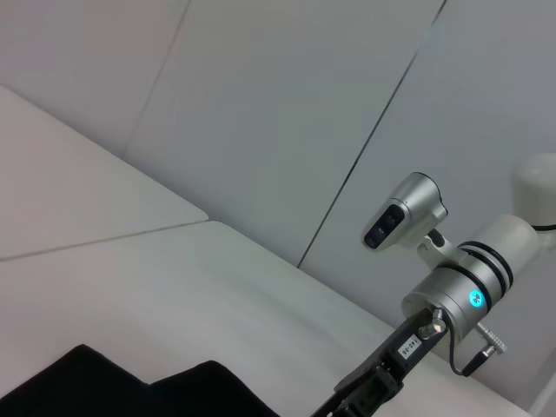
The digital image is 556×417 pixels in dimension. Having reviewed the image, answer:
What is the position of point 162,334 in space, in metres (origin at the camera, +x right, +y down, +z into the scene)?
(-0.101, 0.114, 0.491)

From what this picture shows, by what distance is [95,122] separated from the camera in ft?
3.222

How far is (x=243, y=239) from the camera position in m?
0.875

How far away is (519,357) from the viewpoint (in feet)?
2.624

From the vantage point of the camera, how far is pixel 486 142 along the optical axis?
0.791 m

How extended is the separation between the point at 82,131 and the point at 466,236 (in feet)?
2.289

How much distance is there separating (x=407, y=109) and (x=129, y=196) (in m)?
0.444

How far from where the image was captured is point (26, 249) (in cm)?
51.2

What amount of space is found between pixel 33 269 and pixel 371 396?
0.317 metres

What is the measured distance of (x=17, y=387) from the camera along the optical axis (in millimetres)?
346

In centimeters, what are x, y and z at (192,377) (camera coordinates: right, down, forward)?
(-6.5, 13.6, 43.5)

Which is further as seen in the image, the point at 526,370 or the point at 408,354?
the point at 526,370

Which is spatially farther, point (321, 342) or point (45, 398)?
point (321, 342)

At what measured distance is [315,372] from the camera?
22.51 inches

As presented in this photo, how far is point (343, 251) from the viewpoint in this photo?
34.36 inches

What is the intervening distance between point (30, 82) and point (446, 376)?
2.891 feet

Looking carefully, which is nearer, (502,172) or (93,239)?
(93,239)

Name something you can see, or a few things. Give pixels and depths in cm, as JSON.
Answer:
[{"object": "white table", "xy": [131, 287], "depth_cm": 54.6}]
